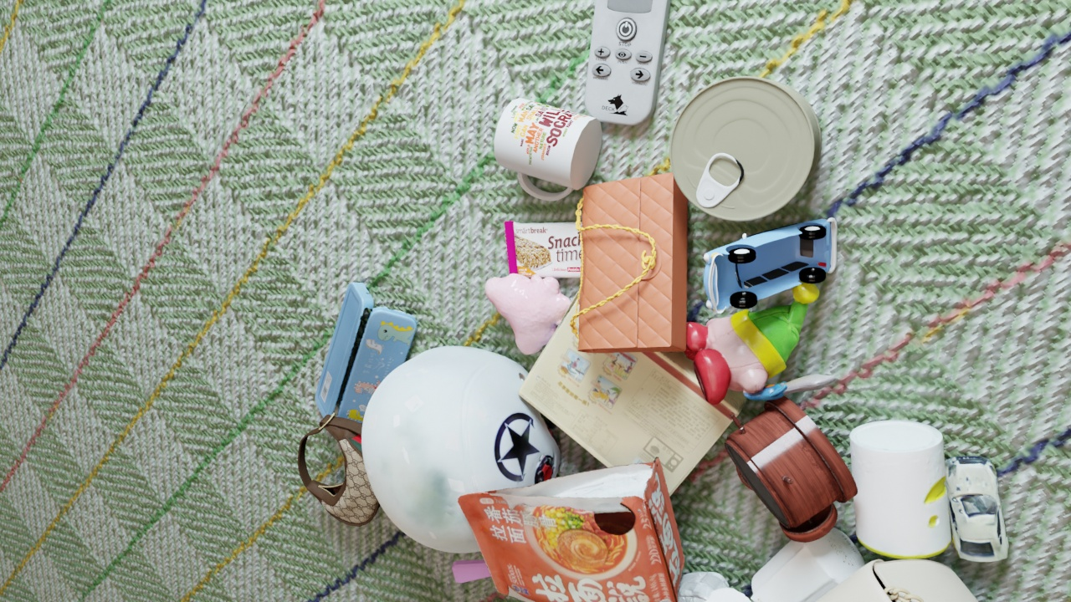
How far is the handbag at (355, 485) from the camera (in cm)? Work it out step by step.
Opposite edges: (332, 413), (357, 526)
True size: about 15.8 cm
Size in pixels = sqrt((357 - 332)^2 + (526 - 413)^2) = 116 px
Focal length: about 770 px
Distance = focal length * true size / size in pixels = 770 * 15.8 / 116 = 104.9 cm
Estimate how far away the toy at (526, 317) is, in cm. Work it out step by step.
Opposite edges: (491, 277), (537, 352)
True size: about 10.0 cm
Size in pixels = sqrt((537 - 491)^2 + (352 - 277)^2) = 88 px
Distance = focal length * true size / size in pixels = 770 * 10.0 / 88 = 87.5 cm
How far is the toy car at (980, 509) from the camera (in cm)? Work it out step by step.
Opposite edges: (970, 456), (983, 562)
True size: about 10.2 cm
Size in pixels = sqrt((983 - 970)^2 + (562 - 456)^2) = 107 px
Distance = focal length * true size / size in pixels = 770 * 10.2 / 107 = 73.4 cm
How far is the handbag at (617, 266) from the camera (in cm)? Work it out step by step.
Opposite edges: (635, 177), (633, 351)
True size: about 17.5 cm
Size in pixels = sqrt((635 - 633)^2 + (351 - 177)^2) = 174 px
Distance = focal length * true size / size in pixels = 770 * 17.5 / 174 = 77.4 cm
